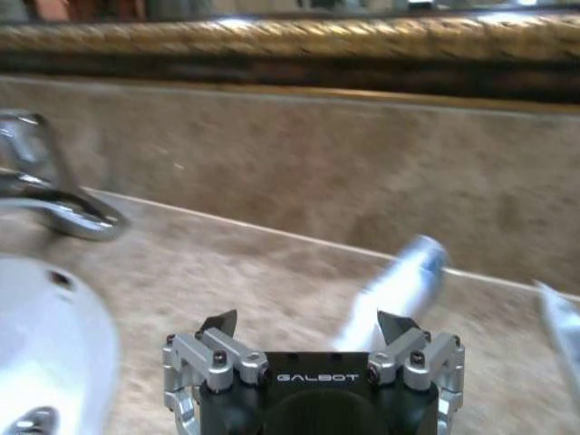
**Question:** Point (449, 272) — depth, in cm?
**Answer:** About 30.5 centimetres

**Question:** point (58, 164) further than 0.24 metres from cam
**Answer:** Yes

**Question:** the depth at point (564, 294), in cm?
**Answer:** About 27.4 centimetres

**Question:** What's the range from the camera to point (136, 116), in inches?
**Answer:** About 15.1 inches

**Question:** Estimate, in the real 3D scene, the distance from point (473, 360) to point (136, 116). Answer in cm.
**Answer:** About 42.3 centimetres

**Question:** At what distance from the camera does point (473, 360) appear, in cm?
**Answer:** About 23.3 centimetres

